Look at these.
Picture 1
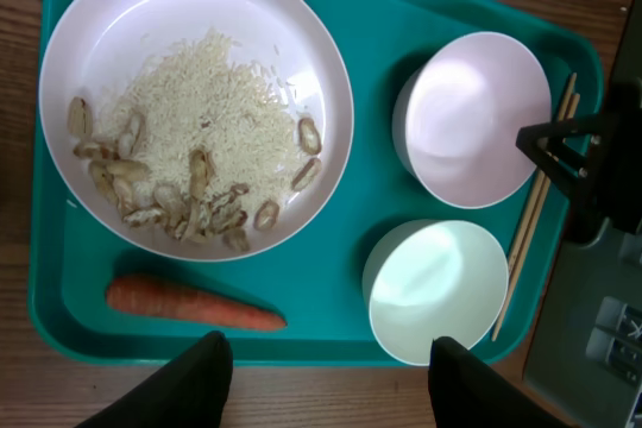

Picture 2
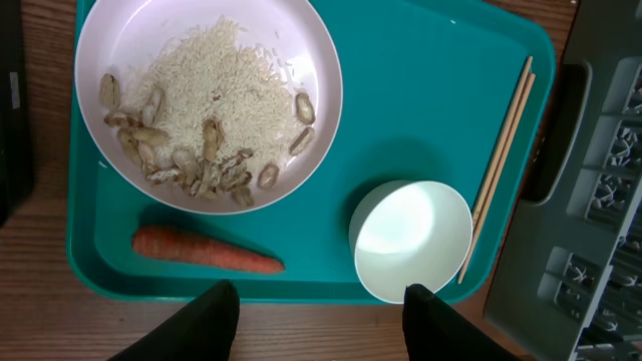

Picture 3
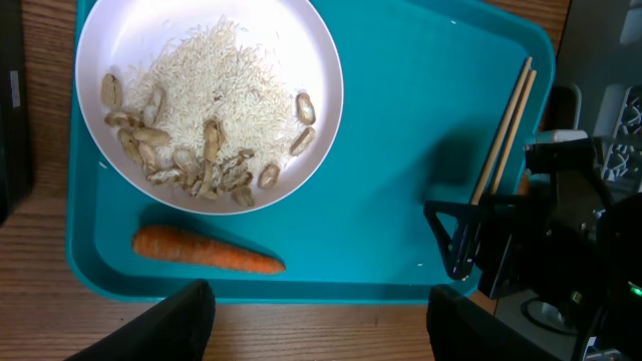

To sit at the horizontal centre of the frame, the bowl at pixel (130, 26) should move right.
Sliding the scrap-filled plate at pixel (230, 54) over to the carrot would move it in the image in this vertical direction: down.
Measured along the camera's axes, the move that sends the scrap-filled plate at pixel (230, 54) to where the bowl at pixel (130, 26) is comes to 2.5 in to the left, 0.4 in up and 0.9 in back.
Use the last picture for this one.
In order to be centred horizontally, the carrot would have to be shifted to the right.
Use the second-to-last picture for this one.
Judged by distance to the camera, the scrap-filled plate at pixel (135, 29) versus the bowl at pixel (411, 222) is closer.
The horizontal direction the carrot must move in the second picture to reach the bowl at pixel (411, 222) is right.
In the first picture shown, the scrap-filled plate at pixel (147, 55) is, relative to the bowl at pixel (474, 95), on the left.
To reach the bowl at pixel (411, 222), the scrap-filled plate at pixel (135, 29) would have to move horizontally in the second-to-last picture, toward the right.
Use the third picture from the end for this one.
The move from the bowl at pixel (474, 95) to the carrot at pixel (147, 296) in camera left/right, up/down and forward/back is 9.1 in to the left, 5.7 in down and 1.9 in back.
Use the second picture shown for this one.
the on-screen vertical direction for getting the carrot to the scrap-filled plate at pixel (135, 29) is up
